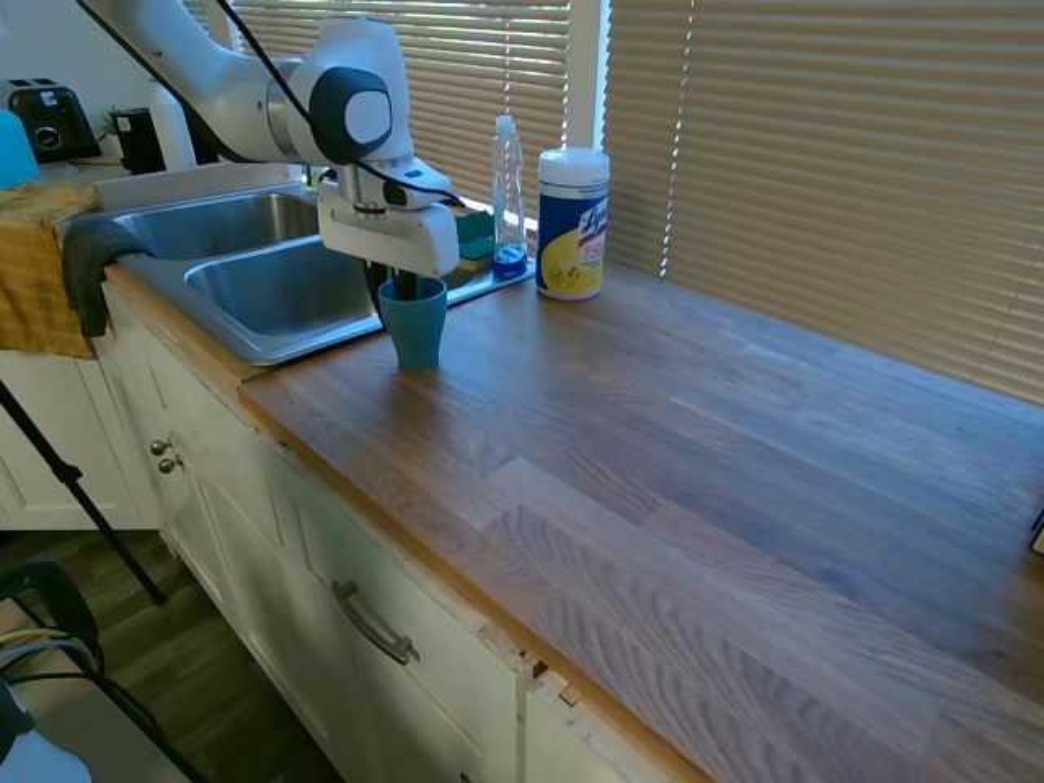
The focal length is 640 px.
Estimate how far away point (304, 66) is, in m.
0.564
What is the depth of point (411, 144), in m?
0.694
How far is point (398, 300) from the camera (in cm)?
77.5
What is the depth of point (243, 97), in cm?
57.8
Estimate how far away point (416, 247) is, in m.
0.706
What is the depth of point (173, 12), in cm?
52.5
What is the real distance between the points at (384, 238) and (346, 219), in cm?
6.5
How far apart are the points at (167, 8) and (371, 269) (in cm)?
32.5
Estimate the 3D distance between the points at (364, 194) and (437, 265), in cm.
10.7
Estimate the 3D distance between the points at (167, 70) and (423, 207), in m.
0.249
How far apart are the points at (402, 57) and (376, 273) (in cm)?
24.0
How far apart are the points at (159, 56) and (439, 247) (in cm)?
29.2
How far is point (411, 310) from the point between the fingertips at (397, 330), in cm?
4.4
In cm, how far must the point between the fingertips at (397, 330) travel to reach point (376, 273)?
8.0
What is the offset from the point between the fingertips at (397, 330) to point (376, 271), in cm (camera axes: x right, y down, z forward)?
-1.7, -6.7, -4.3
